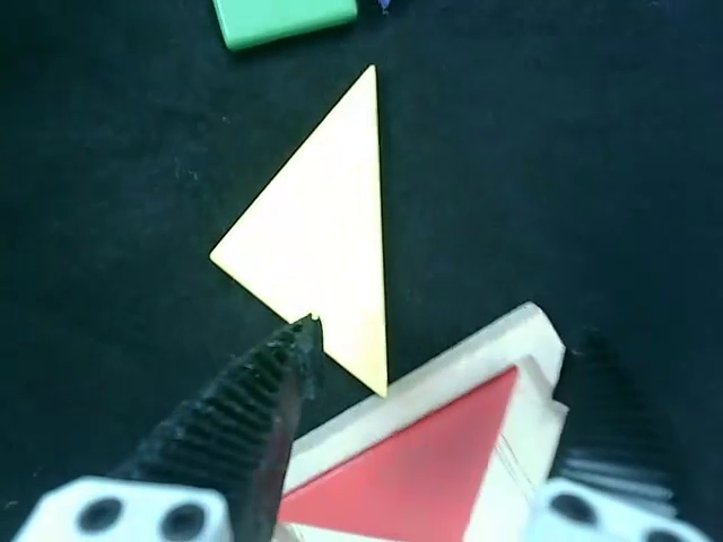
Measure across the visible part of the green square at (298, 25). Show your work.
Actual span ≈ 3.2 cm
Opposite edges: (219, 25), (341, 25)
Span in pixels = 341 - 219 = 122 px
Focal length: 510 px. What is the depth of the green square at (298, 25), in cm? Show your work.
Depth = focal length · actual span / span in pixels = 510 · 3.2 / 122 = 13.4 cm
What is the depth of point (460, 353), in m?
0.163
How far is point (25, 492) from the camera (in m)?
0.167
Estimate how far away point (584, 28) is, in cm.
14.6
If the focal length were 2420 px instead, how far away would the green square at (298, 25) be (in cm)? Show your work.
Depth = focal length · actual span / span in pixels = 2420 · 3.2 / 122 = 63.5 cm
